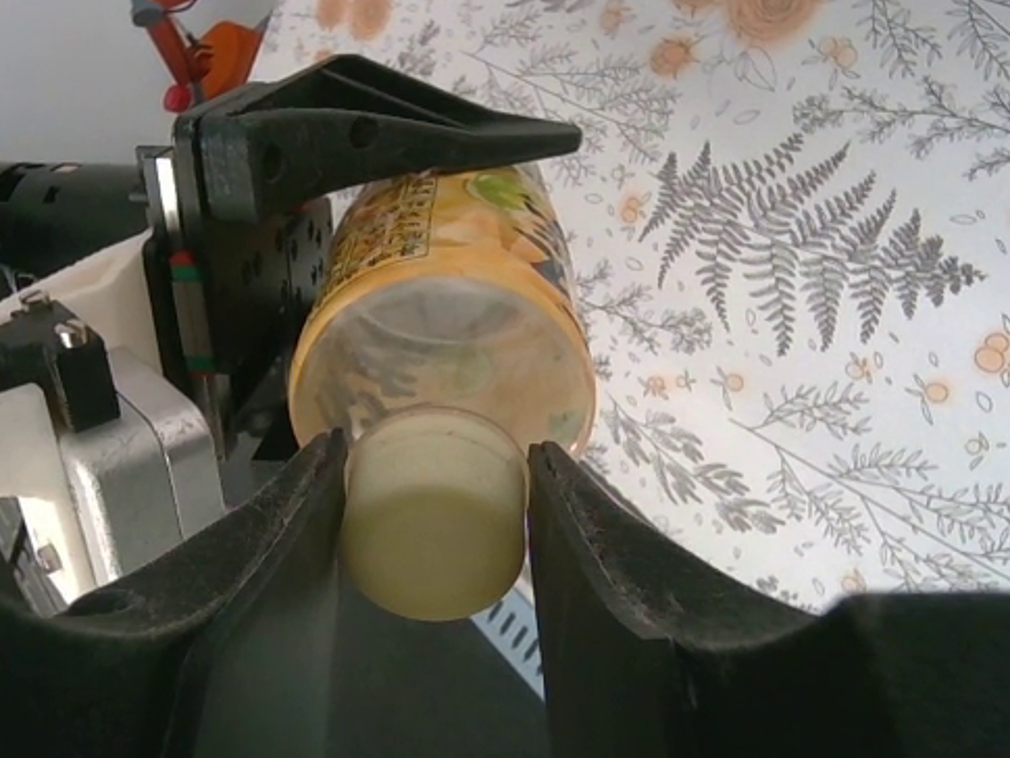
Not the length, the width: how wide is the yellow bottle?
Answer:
Around 0.062 m across.
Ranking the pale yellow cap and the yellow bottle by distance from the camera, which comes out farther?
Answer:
That would be the yellow bottle.
